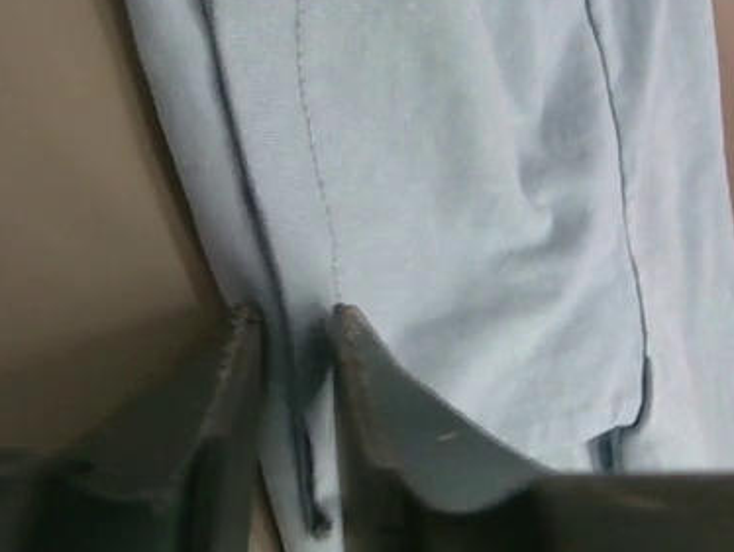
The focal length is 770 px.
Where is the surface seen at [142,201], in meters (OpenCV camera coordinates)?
(-0.039, -0.013, 0.129)

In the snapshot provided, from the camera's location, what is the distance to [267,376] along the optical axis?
0.450 feet

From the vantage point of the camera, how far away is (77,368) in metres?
0.119

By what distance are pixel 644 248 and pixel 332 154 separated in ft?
0.461

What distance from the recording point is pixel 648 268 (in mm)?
254

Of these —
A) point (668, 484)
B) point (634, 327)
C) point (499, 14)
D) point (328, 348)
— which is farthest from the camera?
point (634, 327)

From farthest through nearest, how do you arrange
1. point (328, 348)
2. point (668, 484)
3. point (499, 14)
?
point (499, 14), point (328, 348), point (668, 484)

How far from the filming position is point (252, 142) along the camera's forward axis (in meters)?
0.134

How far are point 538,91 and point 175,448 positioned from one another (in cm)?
16.5

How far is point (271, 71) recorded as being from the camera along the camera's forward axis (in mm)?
137

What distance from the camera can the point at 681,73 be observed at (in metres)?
0.284

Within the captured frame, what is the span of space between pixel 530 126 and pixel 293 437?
0.370ft

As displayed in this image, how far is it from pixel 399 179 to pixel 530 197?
0.053 m

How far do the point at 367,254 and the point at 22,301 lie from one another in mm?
70

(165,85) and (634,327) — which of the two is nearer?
(165,85)

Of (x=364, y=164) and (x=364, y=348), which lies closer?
(x=364, y=348)

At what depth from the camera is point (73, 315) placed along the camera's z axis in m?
0.119

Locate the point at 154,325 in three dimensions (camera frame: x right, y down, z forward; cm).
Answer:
(-3.7, 0.8, 13.0)

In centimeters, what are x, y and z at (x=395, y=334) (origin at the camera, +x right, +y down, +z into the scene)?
(0.6, 1.2, 16.6)

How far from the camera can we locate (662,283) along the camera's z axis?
10.34 inches

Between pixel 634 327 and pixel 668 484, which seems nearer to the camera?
pixel 668 484

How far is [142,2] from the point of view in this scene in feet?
0.406
